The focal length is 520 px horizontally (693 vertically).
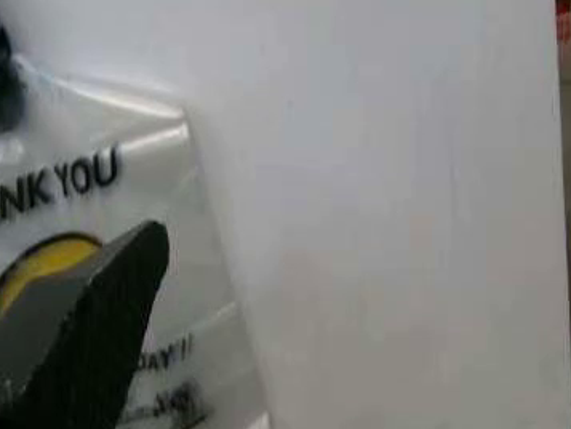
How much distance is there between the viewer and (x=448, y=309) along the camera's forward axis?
21.89 inches

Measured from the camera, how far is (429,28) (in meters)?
0.484

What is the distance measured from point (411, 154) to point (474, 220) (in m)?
0.090

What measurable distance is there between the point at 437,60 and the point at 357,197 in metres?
0.126

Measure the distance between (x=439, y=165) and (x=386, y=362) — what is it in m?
0.173

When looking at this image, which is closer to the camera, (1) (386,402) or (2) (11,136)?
(2) (11,136)

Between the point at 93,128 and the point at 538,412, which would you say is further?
the point at 538,412

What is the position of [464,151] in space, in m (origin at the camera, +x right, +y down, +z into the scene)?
(0.181, -0.048, 0.515)

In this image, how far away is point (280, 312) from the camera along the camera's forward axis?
543 millimetres

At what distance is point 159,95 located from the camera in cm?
48.3

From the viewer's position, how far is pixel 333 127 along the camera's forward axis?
1.644 ft

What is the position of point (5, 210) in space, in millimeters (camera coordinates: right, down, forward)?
(-251, -3, 488)

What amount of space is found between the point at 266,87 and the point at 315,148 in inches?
2.53

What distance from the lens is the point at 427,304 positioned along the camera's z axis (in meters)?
0.553

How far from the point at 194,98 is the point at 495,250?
1.089 ft

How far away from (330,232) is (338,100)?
0.101 metres

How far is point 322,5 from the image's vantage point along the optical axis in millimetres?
474

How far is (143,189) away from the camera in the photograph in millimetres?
486

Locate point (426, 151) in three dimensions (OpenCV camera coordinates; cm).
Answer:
(14.1, -4.8, 51.2)

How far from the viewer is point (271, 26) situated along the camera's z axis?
0.476 m
